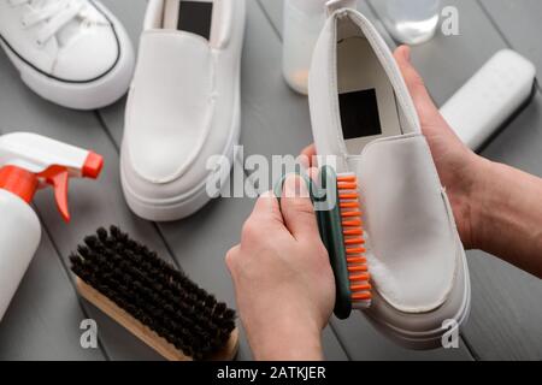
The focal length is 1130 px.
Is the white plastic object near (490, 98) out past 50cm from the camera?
yes
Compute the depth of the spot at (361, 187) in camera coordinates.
80.6cm
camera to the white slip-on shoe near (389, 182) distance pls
78.7cm
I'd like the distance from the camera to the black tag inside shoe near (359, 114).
85.0cm
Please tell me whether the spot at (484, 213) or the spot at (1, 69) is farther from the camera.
the spot at (1, 69)
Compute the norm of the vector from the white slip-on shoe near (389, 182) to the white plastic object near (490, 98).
20.9cm
